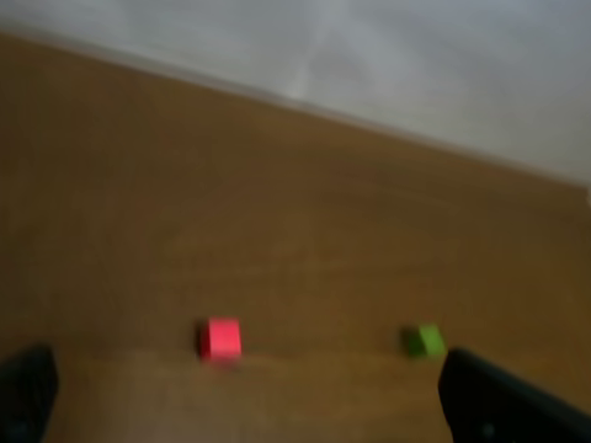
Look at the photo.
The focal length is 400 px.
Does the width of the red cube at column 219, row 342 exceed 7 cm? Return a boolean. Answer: false
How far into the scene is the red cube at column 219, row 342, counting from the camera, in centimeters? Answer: 32.4
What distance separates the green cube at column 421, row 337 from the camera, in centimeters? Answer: 41.0
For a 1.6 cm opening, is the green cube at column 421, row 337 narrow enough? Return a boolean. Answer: false
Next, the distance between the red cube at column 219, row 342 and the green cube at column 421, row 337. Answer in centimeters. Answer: 22.2
